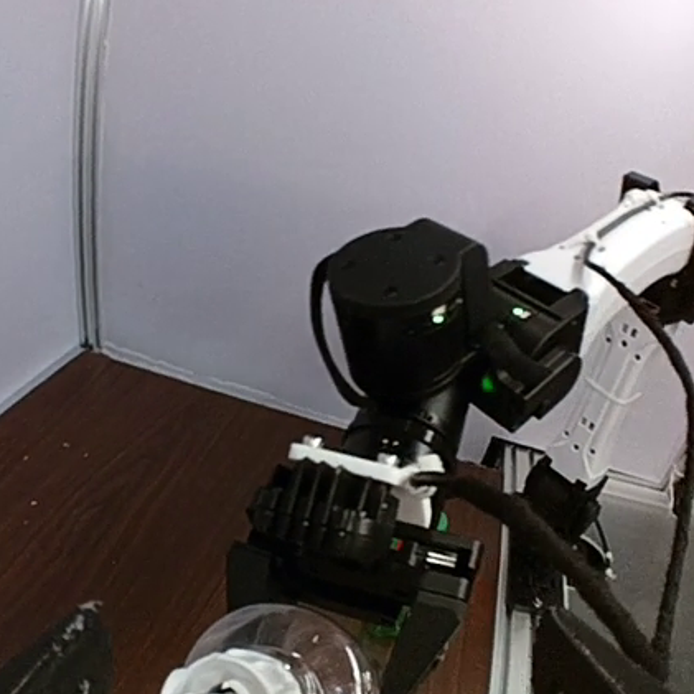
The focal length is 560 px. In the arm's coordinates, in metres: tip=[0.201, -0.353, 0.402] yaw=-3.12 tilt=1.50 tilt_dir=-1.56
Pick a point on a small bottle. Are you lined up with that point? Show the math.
Small bottle: at (274, 670)
Spot straight below the gripper: below the picture
Offset right in the picture ≈ -0.008 m
Offset up in the picture ≈ 0.014 m
Picture right, in the arm's axes = (cos(yaw), sin(yaw)) = (cos(-3.12), sin(-3.12)) = (-1.000, -0.022)
Picture up, in the arm's axes = (-sin(yaw), cos(yaw)) = (0.022, -1.000)
Move = offset right × picture right + offset up × picture up = -0.008 × (-1.000, -0.022) + 0.014 × (0.022, -1.000) = (0.008, -0.014) m
New position = tip + move = (0.201, -0.353) + (0.008, -0.014) = (0.209, -0.367) m
Distance to move = √(0.008² + (-0.014)²) = 0.016 m
Lined up (within 0.02 m)? 0.016 < 0.02, so yes
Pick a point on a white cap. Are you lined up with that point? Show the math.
White cap: at (233, 689)
Spot straight below the gripper: below the picture
Offset right in the picture ≈ -0.017 m
Offset up in the picture ≈ 0.005 m
Picture right, in the arm's axes = (cos(yaw), sin(yaw)) = (cos(-3.12), sin(-3.12)) = (-1.000, -0.022)
Picture up, in the arm's axes = (-sin(yaw), cos(yaw)) = (0.022, -1.000)
Move = offset right × picture right + offset up × picture up = -0.017 × (-1.000, -0.022) + 0.005 × (0.022, -1.000) = (0.017, -0.005) m
New position = tip + move = (0.201, -0.353) + (0.017, -0.005) = (0.218, -0.358) m
Distance to move = √(0.017² + (-0.005)²) = 0.018 m
Lined up (within 0.02 m)? 0.018 < 0.02, so yes
